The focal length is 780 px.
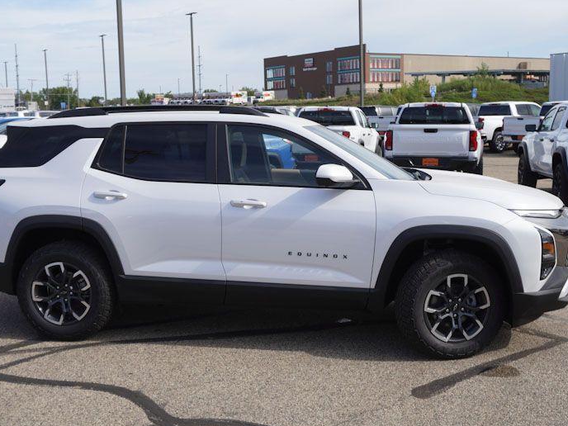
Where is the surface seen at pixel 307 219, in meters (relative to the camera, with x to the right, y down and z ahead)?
(0.16, 0.04, 5.43)

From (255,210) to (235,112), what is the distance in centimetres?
90

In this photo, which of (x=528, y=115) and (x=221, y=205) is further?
(x=528, y=115)

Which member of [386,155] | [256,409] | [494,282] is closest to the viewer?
[256,409]

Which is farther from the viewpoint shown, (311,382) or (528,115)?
(528,115)

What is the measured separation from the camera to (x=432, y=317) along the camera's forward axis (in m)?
5.44

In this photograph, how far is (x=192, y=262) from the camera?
5621 mm

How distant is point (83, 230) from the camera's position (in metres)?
5.79

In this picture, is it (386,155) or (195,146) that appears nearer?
(195,146)

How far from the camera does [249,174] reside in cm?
571

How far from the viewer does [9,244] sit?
5894 mm

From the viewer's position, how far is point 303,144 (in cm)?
570

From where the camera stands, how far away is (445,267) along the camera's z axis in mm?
5356

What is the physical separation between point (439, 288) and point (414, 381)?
2.40 feet

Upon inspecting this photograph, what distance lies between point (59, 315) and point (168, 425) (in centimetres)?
197

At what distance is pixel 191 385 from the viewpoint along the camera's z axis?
4907mm

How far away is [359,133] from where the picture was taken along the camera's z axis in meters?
20.2

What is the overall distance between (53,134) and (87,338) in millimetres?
1615

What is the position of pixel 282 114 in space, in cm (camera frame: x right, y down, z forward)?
(-1, -78, 619)

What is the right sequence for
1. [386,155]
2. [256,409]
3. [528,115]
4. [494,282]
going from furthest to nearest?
[528,115] > [386,155] > [494,282] > [256,409]

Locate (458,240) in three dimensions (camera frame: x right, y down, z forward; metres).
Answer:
(1.23, 0.19, 5.53)

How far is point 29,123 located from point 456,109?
12351 millimetres

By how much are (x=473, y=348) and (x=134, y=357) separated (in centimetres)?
237
